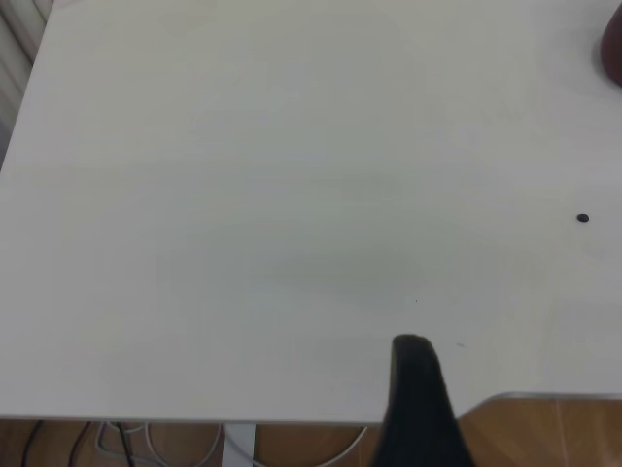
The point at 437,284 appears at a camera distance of 492 millimetres.
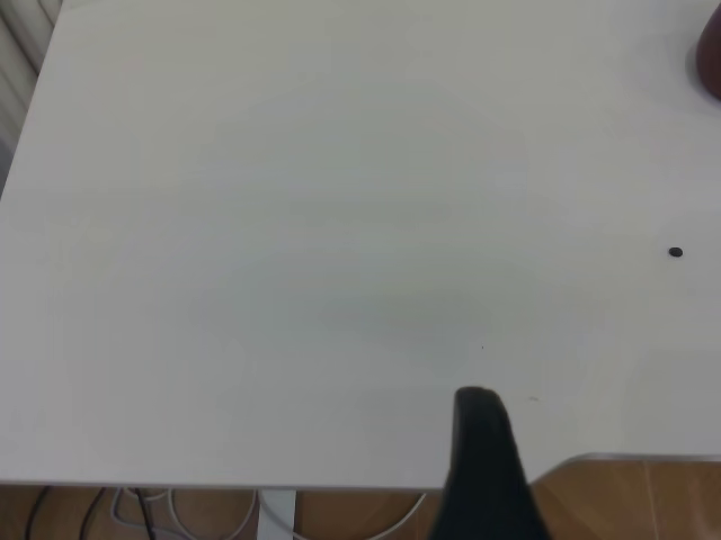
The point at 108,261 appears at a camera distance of 532 millimetres.
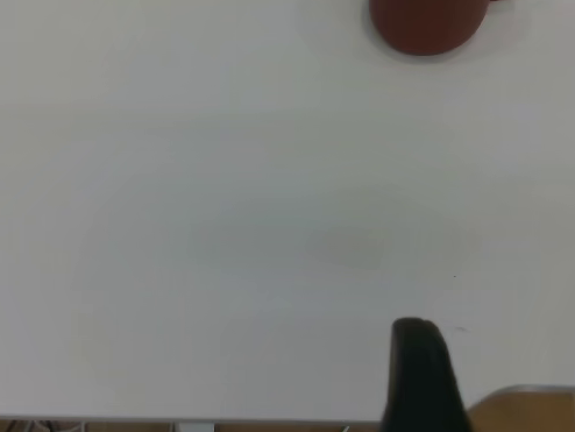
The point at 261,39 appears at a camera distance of 582 millimetres.
